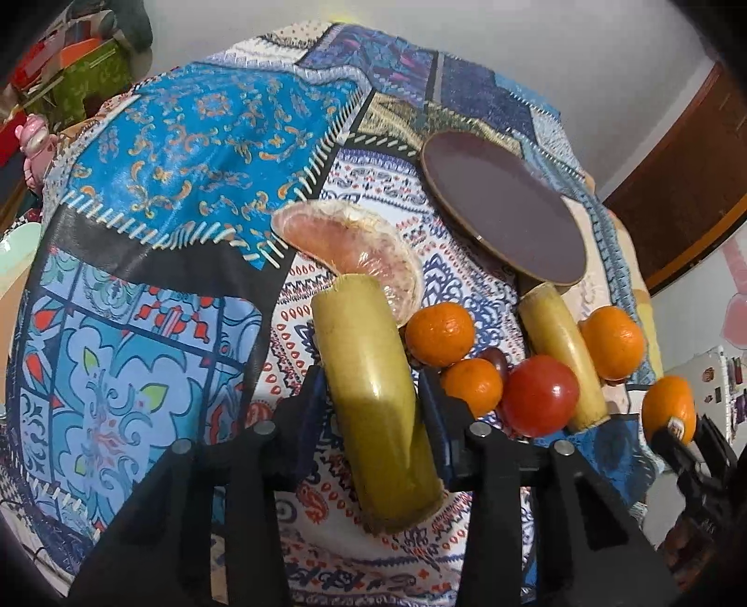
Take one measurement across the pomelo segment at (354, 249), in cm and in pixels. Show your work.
Actual span ≈ 4.4 cm
Edge pixels: (336, 274), (379, 216)
Apparent span = √((379 - 336)² + (274 - 216)²) = 72 px
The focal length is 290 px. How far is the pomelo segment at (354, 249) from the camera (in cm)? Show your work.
Depth = focal length · actual span / apparent span = 290 · 4.4 / 72 = 17.7 cm
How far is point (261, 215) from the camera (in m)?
0.166
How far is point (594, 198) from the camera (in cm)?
36.3
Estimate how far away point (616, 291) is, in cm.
26.5
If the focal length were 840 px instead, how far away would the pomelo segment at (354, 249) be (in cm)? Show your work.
Depth = focal length · actual span / apparent span = 840 · 4.4 / 72 = 51.3 cm
